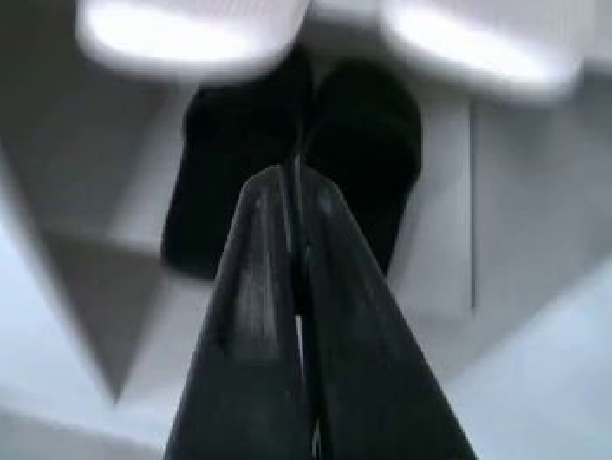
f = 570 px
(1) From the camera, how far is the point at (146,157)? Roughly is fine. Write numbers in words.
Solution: Fifty centimetres.
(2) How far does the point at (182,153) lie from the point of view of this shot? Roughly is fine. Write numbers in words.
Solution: Fifty centimetres.
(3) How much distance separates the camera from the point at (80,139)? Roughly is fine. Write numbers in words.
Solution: Fifty centimetres.
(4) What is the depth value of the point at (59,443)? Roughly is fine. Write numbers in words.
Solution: Seventy-five centimetres.
